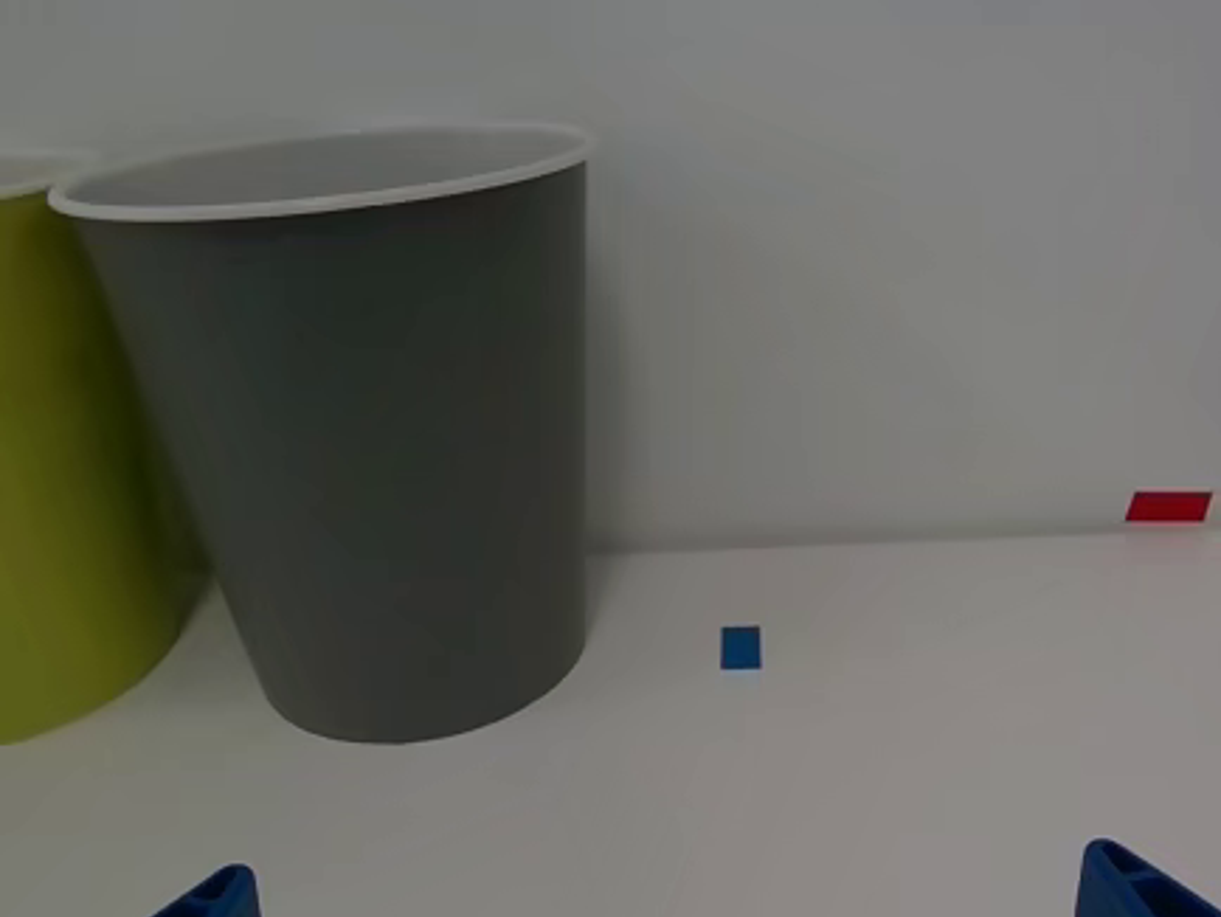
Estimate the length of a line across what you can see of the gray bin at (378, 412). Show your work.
Real span ~ 28.3 cm
Edges: (317, 139), (345, 738)
Span in the image = sqrt((345 - 317)**2 + (738 - 139)**2) = 600 px
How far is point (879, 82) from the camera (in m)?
0.52
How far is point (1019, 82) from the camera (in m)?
0.52
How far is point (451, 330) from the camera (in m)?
0.39
